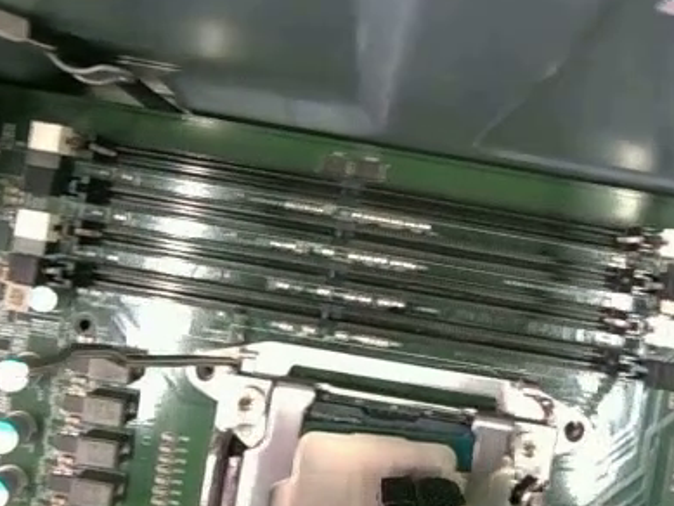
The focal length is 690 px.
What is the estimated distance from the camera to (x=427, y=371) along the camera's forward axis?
0.171 meters

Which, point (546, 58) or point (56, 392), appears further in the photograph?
point (56, 392)

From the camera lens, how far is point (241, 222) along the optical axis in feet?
0.566

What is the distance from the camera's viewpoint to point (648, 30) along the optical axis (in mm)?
77

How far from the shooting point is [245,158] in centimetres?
17.3

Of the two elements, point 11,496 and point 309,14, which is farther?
point 11,496

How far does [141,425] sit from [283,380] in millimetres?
38

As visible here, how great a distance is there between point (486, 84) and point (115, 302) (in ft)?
0.359

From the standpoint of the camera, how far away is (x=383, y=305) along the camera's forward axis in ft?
0.563

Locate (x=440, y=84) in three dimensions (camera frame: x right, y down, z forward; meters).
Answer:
(0.018, -0.029, 0.117)

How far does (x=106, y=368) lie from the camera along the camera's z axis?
0.555 feet

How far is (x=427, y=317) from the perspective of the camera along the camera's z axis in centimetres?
17.1

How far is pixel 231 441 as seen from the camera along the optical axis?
17.2 cm

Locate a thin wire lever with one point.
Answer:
(160, 364)

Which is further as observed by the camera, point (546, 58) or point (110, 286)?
point (110, 286)

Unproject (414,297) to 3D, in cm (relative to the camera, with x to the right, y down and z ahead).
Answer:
(2.0, 1.1, 17.1)

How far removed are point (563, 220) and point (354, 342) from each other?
61 millimetres

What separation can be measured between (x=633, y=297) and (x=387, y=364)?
6.2cm
